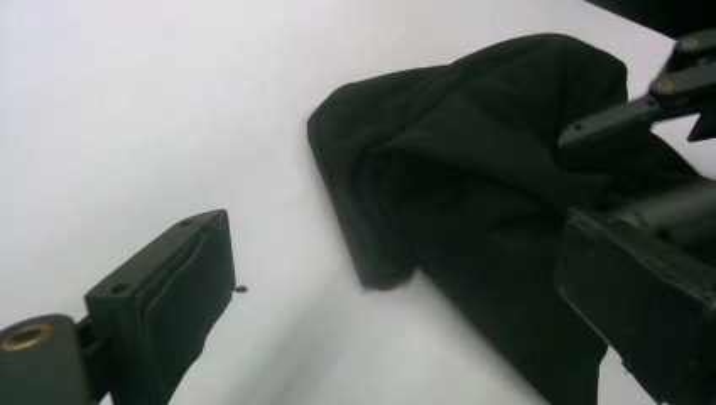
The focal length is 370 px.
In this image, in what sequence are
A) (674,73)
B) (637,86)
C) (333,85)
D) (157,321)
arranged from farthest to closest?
(637,86), (333,85), (674,73), (157,321)

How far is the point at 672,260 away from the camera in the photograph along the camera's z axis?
0.210ft

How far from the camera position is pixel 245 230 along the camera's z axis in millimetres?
175

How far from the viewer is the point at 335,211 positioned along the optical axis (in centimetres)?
18.8

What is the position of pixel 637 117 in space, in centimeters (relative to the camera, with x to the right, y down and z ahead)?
(11.0, -3.4, 14.3)

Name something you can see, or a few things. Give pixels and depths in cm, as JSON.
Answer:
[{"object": "cloth", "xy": [471, 169], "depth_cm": 15.8}]

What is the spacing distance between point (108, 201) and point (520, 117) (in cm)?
19.5

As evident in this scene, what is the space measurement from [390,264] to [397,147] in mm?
55

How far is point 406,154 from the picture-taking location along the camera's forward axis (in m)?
0.172

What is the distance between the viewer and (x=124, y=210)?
170 millimetres

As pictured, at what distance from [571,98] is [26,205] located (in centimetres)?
25.5

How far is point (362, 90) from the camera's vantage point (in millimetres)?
215

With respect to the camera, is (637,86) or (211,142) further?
(637,86)

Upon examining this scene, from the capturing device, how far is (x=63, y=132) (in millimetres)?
190

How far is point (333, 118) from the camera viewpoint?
0.207 m

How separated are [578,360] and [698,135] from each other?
0.410 ft

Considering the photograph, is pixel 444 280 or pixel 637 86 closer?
pixel 444 280

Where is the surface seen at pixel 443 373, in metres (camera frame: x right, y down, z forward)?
(0.035, 0.071, 0.152)
